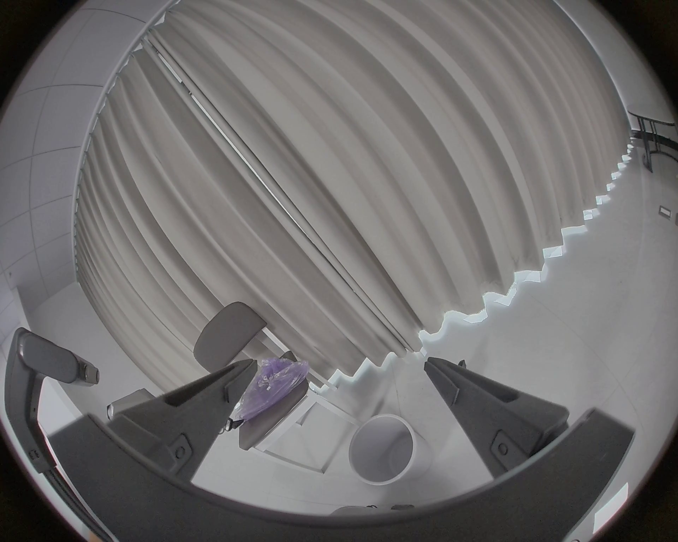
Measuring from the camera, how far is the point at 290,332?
0.984m

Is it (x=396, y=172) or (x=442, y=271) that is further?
(x=442, y=271)

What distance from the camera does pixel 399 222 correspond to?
68.5cm

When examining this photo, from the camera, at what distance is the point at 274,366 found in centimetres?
71.1

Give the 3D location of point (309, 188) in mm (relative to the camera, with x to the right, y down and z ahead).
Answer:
(-111, -310, 647)

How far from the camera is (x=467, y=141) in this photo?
0.504 metres

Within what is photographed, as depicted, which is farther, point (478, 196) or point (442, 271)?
point (442, 271)

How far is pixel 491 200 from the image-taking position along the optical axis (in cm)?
56.8

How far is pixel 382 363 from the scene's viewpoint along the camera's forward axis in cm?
96.3

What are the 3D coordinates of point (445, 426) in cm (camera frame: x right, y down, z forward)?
(40.1, 58.3, 49.6)

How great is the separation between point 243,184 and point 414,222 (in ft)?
2.413

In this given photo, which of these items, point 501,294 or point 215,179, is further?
point 501,294

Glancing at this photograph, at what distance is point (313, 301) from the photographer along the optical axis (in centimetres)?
79.9

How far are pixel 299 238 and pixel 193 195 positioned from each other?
0.587 m

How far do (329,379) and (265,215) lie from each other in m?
1.039

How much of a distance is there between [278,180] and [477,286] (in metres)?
0.925

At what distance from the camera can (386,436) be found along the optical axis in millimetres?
534

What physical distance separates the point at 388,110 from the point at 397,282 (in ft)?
2.166

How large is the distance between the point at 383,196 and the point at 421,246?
0.258 meters

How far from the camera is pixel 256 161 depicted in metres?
0.566

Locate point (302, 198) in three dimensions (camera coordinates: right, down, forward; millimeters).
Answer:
(-131, -260, 618)
